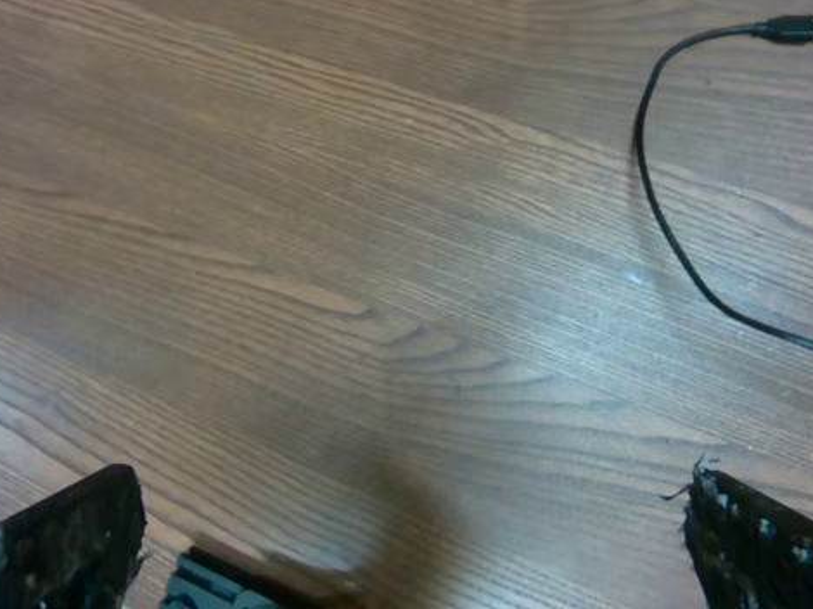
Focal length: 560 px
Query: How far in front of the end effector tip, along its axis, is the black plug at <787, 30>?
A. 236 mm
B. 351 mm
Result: B.
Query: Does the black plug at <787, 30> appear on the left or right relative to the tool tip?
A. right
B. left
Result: A.
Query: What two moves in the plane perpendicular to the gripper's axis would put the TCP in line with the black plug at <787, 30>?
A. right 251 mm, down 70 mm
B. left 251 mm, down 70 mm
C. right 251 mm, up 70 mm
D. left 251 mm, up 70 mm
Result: C.
